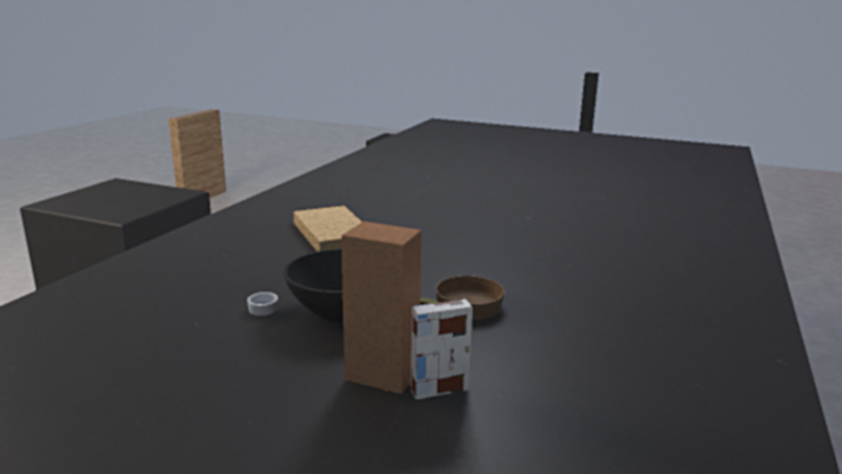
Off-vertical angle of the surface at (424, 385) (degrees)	0
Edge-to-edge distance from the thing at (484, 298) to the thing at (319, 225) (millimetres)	189
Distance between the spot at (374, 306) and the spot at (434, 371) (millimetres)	83
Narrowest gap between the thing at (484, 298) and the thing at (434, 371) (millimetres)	129
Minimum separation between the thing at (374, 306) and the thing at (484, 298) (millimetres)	124
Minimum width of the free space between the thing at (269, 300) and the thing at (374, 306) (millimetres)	153
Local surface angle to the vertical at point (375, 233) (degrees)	89
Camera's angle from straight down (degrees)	70
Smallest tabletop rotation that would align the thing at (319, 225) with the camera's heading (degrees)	25
